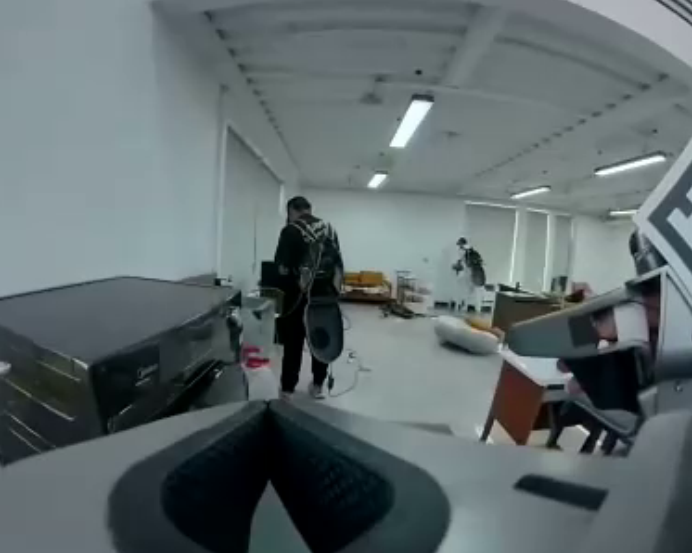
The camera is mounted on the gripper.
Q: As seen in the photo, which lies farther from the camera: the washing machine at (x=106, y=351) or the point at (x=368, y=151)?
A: The point at (x=368, y=151).
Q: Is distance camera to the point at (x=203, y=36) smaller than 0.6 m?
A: No.
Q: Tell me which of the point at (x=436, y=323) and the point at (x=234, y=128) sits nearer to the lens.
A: The point at (x=234, y=128).
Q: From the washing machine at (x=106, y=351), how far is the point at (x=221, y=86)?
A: 2.5 m.
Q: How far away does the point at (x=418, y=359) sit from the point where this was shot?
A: 3.3 m.
